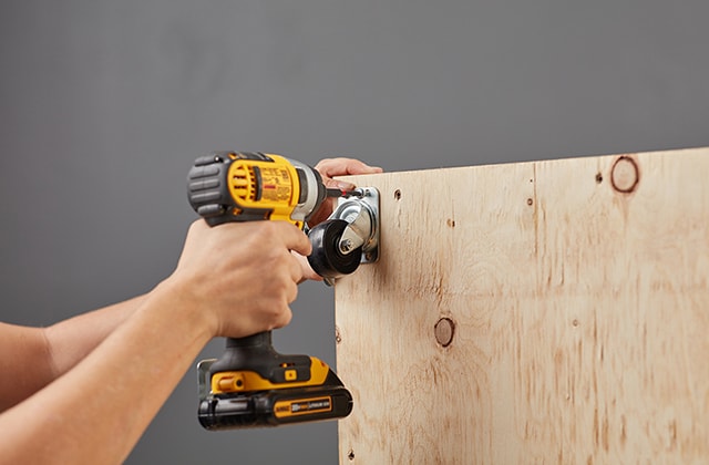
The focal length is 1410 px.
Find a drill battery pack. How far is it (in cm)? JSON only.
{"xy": [268, 389], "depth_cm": 104.0}
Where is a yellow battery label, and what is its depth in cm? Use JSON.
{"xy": [302, 406], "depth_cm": 104.9}
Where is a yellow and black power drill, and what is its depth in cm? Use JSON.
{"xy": [254, 358], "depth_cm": 104.3}
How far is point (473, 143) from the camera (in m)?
1.573
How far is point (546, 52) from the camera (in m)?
1.485
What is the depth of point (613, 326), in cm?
101.3
